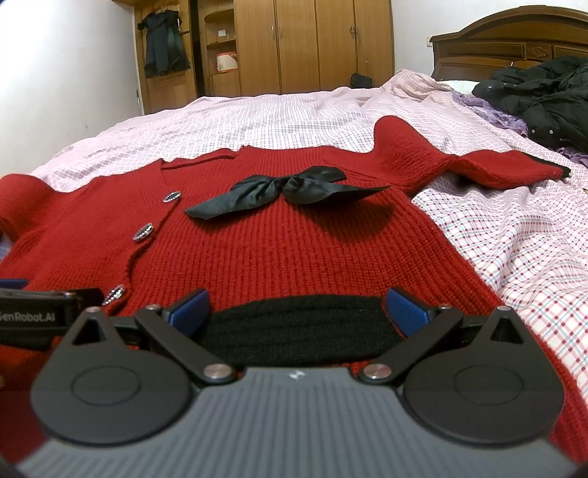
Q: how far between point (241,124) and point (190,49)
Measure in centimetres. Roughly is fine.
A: 302 centimetres
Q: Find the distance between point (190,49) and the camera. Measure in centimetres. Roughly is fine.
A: 252 centimetres
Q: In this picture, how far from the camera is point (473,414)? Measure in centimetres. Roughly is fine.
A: 4 centimetres
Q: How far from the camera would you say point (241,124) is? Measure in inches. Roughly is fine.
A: 21 inches
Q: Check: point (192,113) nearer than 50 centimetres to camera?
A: no
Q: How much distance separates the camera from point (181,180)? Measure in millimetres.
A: 323 millimetres
